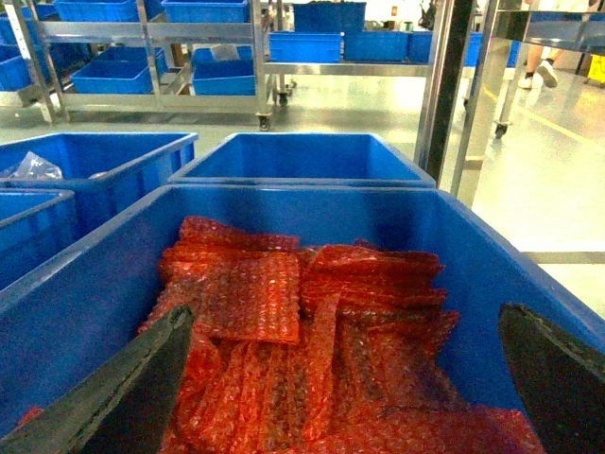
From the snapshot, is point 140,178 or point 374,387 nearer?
point 374,387

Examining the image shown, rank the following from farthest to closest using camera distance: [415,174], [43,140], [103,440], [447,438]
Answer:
[43,140] > [415,174] > [447,438] > [103,440]

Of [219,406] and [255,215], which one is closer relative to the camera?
[219,406]

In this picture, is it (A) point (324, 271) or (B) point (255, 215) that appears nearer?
(A) point (324, 271)

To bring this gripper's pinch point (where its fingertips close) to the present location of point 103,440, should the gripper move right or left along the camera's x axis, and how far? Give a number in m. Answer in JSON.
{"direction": "left", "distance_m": 0.044}

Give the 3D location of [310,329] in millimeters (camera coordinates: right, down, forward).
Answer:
(1, 83, 333)

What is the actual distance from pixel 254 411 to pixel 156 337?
0.629ft

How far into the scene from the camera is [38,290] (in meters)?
0.239

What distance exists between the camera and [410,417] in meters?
0.232

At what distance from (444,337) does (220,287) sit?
0.723 ft

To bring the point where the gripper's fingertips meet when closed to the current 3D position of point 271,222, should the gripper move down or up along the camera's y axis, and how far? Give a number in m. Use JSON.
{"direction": "up", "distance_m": 0.039}

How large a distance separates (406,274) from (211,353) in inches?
8.47

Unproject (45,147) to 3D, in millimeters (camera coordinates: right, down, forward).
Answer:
(-595, -200, 852)

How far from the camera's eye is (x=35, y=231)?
0.397m

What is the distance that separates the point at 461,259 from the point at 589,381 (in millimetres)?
304

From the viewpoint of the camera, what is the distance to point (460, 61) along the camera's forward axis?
2.180 feet

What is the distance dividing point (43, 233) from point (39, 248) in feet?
0.056

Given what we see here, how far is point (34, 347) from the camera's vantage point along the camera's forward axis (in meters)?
0.235

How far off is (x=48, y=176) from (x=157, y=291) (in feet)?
1.585

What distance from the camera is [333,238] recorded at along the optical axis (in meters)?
0.491

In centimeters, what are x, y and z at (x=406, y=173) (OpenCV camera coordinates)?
(15.1, -9.7, 59.4)

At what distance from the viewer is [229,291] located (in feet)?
1.189

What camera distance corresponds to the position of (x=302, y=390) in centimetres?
26.8

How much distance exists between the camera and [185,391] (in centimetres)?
26.0

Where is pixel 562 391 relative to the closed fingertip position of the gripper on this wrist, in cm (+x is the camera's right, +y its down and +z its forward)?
(4.4, 1.0, -2.2)

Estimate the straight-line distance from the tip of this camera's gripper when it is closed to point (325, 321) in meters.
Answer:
0.235

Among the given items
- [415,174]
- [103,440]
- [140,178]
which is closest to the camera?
[103,440]
